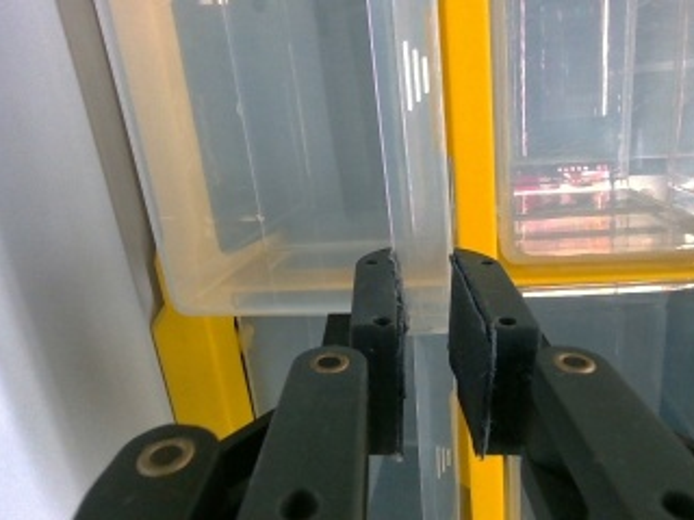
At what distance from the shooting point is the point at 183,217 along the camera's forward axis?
5.77 inches

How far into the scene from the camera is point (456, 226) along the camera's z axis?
13.5 centimetres

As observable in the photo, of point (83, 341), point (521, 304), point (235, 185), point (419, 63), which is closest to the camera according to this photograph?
point (521, 304)

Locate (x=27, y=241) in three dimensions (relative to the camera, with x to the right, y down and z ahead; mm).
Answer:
(-66, -4, 103)

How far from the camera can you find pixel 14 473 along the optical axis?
99mm

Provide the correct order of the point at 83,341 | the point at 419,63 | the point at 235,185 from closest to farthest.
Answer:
the point at 419,63, the point at 83,341, the point at 235,185

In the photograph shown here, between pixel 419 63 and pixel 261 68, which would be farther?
pixel 261 68

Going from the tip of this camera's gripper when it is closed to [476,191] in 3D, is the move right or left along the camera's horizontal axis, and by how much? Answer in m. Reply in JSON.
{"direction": "right", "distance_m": 0.020}

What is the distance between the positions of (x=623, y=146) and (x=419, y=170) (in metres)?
0.077

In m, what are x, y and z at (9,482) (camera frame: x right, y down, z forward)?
(-0.066, 0.044, 0.098)

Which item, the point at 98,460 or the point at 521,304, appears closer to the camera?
the point at 521,304

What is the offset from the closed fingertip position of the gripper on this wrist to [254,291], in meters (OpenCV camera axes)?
(-0.045, 0.003, 0.033)

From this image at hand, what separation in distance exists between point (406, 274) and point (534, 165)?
0.066 metres

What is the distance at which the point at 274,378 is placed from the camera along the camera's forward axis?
18.4 cm

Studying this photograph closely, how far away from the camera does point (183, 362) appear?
6.62 inches

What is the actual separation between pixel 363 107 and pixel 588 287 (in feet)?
0.271

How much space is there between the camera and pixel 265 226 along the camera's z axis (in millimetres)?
161

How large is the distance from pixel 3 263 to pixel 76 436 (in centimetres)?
4.9

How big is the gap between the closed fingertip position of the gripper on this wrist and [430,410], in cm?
5.9

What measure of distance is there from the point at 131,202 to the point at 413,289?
101 mm

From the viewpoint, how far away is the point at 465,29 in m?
0.121

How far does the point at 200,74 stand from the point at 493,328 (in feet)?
0.383

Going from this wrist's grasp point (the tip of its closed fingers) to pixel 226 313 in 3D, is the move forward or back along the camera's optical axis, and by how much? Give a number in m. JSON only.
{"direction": "forward", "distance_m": 0.029}

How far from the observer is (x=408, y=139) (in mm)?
104

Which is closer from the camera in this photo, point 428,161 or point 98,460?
point 428,161

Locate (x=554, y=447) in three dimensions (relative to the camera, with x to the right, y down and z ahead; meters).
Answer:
(0.029, 0.026, 0.063)

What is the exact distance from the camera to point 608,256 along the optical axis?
0.427ft
